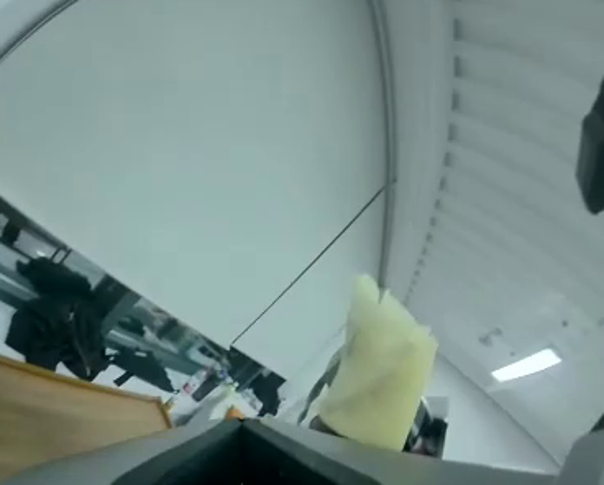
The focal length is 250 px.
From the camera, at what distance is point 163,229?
84.2cm

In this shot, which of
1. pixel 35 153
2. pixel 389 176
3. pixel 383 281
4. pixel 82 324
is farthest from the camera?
pixel 383 281

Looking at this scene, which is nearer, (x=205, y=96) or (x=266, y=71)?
(x=205, y=96)

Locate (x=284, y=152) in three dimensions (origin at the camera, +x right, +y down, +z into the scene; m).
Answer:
(-0.068, -0.414, 1.151)

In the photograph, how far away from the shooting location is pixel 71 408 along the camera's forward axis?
0.24 metres

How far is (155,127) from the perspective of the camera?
68.7 centimetres

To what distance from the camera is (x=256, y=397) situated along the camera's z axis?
2178 mm

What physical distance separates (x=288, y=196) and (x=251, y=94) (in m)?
0.52

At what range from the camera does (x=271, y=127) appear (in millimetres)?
1037

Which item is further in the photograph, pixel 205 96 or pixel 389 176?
pixel 389 176

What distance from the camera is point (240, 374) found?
6.901 ft

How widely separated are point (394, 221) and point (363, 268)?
1.848 ft

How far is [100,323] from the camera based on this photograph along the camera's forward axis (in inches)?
29.97

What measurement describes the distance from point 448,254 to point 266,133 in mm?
2348

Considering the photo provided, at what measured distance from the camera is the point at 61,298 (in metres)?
0.63

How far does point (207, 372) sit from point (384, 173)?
190.7cm

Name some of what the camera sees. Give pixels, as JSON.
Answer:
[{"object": "cloth", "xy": [381, 369]}]

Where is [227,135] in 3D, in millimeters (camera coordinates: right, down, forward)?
(-260, -410, 899)
